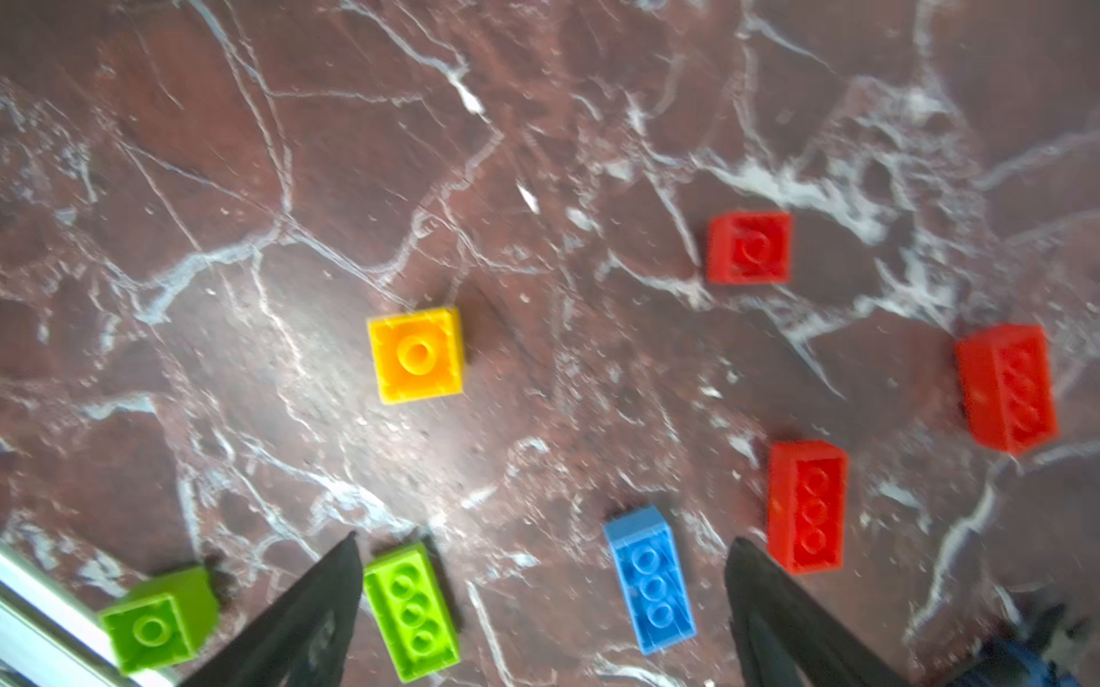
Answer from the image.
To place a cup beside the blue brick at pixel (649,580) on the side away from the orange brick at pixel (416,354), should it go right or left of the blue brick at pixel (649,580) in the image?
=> Right
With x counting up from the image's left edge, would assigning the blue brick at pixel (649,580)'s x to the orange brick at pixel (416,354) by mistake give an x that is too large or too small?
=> Too large
